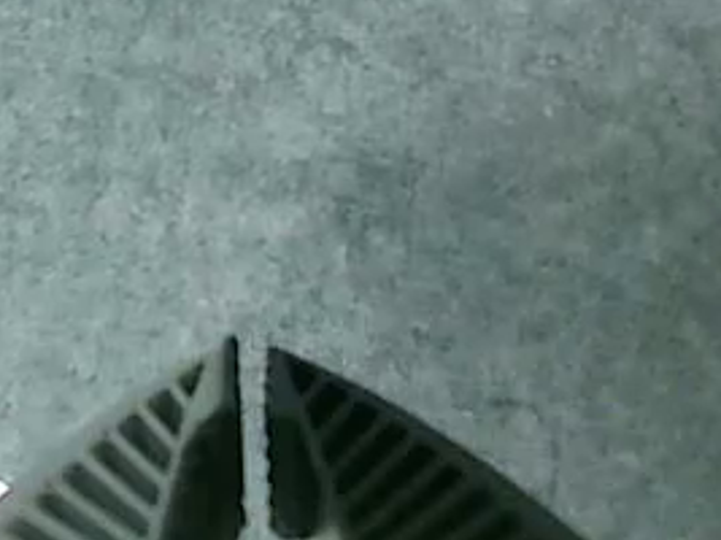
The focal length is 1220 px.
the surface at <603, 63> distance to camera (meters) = 0.179
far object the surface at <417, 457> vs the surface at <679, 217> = surface at <679, 217>
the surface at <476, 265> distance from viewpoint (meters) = 0.181
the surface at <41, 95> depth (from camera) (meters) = 0.180
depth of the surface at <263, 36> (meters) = 0.180
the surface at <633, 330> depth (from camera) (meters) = 0.180
